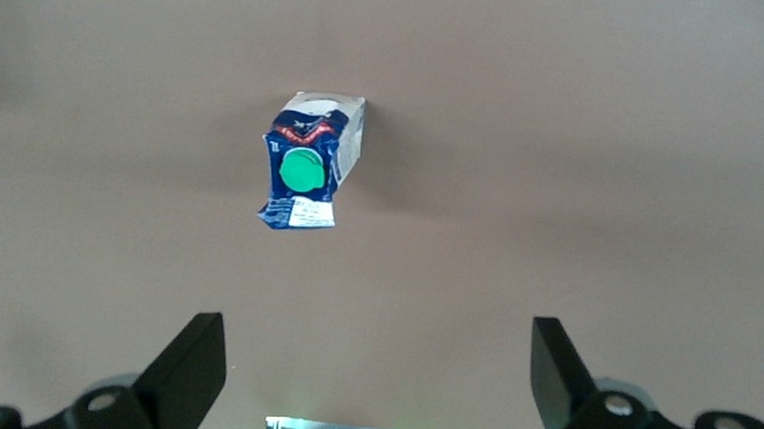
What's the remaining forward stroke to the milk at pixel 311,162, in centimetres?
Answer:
24 cm
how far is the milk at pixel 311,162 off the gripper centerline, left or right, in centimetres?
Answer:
7 cm left
